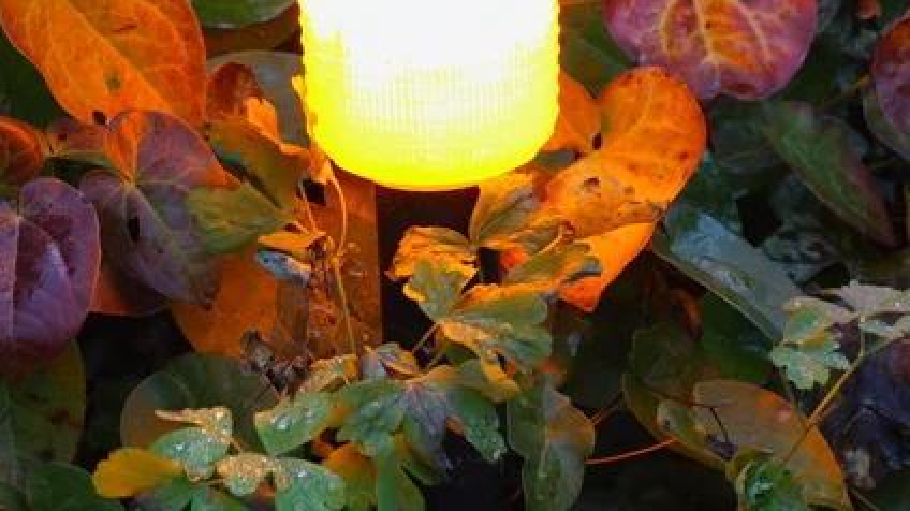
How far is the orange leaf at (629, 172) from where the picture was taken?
60.8 cm.
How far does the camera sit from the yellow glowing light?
55.6 cm.
